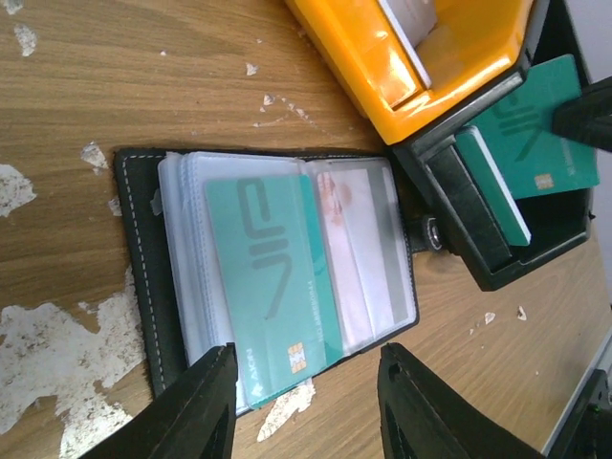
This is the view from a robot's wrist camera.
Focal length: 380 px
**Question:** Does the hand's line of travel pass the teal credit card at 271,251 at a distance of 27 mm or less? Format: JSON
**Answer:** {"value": true}

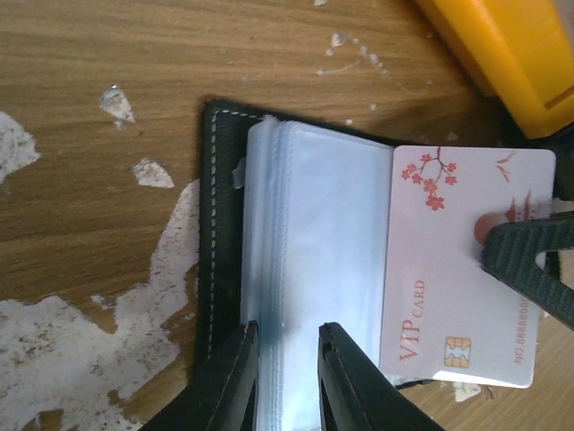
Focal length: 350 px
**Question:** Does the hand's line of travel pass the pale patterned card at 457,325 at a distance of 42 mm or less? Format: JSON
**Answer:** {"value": false}

